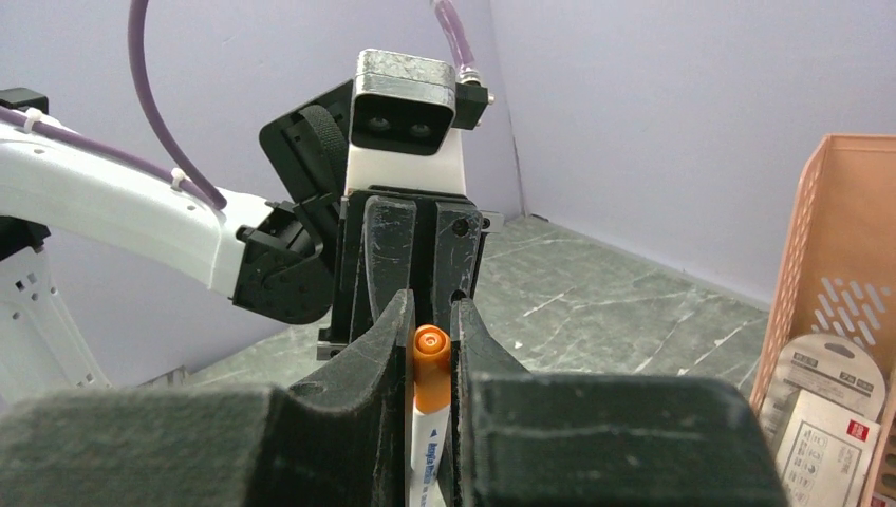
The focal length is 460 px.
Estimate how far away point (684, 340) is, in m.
0.559
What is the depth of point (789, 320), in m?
0.432
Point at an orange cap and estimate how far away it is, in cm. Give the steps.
Pixel: (430, 338)
Edges: (432, 325), (432, 412)
Apparent size = 412 − 325 = 87 px
Physical size ≈ 2.5 cm
Distance from the camera = focal length × physical size ÷ apparent size = 460 × 2.5 ÷ 87 = 13.2 cm
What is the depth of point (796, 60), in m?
0.464
